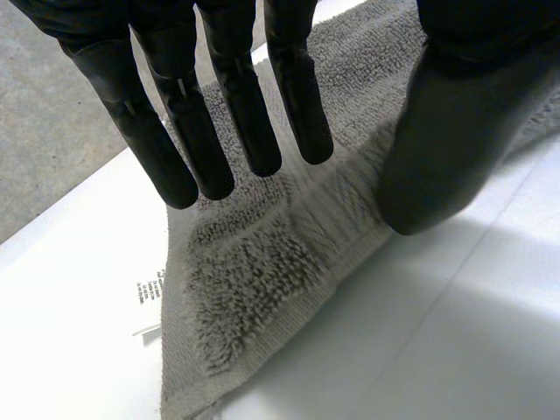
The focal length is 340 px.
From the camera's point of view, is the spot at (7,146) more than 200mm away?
Yep
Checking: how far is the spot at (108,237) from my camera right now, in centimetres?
About 37.2cm
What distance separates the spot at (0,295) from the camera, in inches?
About 14.3in
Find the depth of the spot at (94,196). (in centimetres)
About 45.9cm
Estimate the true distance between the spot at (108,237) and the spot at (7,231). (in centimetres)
About 22.4cm
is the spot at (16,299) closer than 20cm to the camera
Nope
